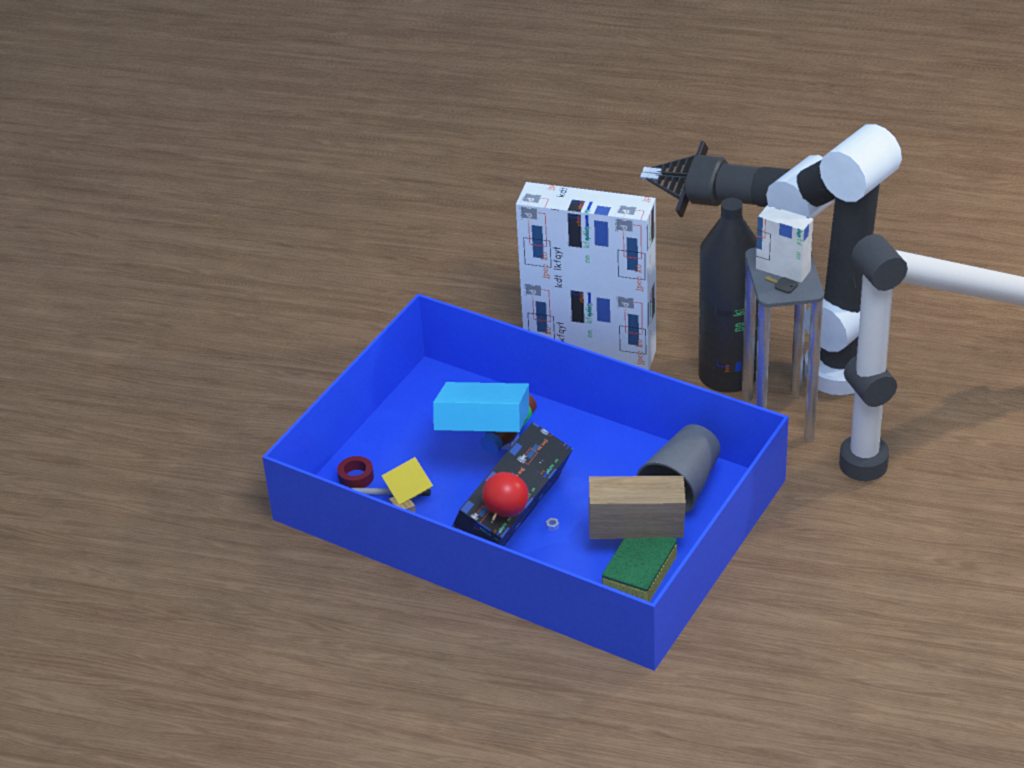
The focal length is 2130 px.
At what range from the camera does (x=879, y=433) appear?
2946 mm

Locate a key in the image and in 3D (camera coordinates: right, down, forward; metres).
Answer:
(783, 284), at (0.368, -0.135, 2.887)

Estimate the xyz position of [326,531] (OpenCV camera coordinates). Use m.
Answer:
(-0.255, 0.203, 2.927)

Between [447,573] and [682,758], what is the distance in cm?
42.2

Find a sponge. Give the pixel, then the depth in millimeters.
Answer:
(640, 566), 2825 millimeters

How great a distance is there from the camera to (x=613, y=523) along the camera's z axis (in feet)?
9.337

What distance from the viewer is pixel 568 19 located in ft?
12.943

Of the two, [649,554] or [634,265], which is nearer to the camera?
[649,554]

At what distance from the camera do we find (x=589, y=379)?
3067 mm

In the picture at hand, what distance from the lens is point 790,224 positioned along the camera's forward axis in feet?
9.335

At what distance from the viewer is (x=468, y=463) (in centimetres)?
304.2

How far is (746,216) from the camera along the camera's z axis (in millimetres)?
3458

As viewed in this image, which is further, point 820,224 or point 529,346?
point 820,224

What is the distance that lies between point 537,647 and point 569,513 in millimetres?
248

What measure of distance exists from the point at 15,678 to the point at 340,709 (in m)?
0.436

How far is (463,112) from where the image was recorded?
372.8cm

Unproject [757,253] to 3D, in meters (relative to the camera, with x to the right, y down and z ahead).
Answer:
(0.335, -0.178, 2.903)

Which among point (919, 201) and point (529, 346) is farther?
point (919, 201)

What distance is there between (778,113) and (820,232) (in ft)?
1.136
